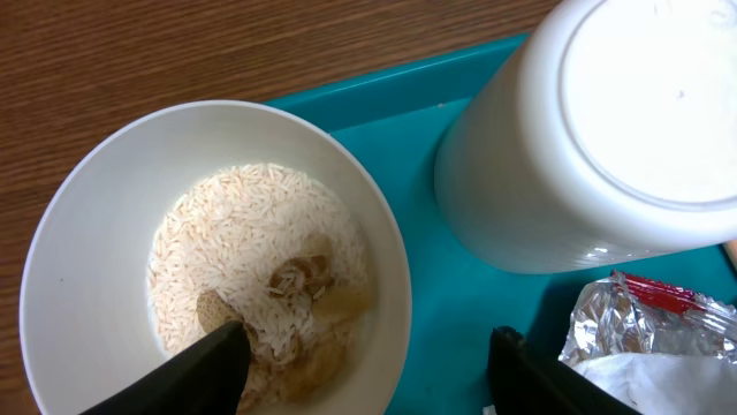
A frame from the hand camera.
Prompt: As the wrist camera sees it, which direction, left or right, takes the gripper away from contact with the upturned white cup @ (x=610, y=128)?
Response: left

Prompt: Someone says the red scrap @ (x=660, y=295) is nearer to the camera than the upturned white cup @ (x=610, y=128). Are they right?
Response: no

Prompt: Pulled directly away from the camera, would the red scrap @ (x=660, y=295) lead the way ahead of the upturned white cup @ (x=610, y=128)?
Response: yes

